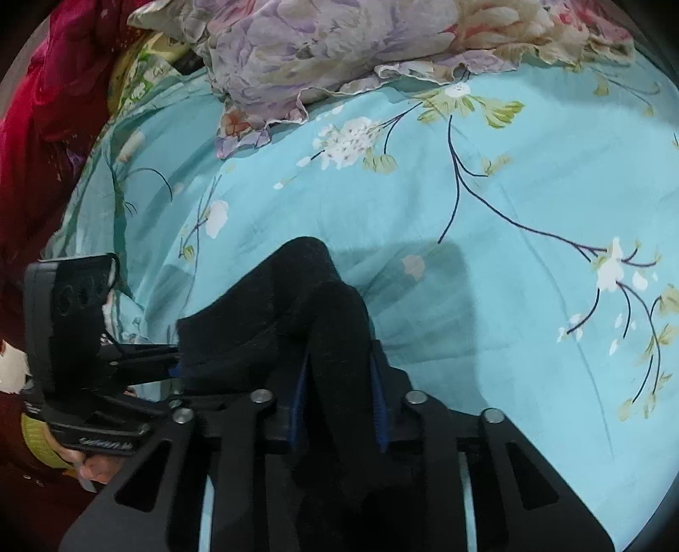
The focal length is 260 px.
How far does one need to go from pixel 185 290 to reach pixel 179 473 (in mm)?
177

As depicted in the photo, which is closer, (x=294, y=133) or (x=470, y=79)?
(x=470, y=79)

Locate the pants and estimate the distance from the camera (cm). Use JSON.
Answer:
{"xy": [306, 306], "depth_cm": 10.3}

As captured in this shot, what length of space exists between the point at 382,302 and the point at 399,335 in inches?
0.65

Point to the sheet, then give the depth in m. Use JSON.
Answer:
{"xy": [488, 255], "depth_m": 0.094}

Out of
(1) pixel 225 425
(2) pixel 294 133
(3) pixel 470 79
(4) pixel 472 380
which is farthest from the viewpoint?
(2) pixel 294 133

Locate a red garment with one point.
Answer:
(47, 106)

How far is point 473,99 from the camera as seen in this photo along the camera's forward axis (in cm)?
10.8

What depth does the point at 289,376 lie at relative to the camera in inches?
3.47

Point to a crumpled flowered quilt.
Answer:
(340, 47)

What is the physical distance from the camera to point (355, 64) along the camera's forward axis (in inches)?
5.43

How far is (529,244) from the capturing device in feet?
0.28

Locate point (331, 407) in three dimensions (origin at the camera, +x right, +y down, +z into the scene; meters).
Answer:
(-0.003, 0.047, 0.089)

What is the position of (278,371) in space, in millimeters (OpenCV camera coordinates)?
(-22, 33, 90)

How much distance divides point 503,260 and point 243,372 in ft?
0.40

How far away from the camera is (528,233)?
0.283ft

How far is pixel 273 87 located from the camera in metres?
0.16

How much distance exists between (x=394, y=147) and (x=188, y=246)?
7.19 inches

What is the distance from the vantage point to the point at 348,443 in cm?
7.9

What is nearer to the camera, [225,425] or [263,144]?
[225,425]

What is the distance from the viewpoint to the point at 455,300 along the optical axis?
9.8cm
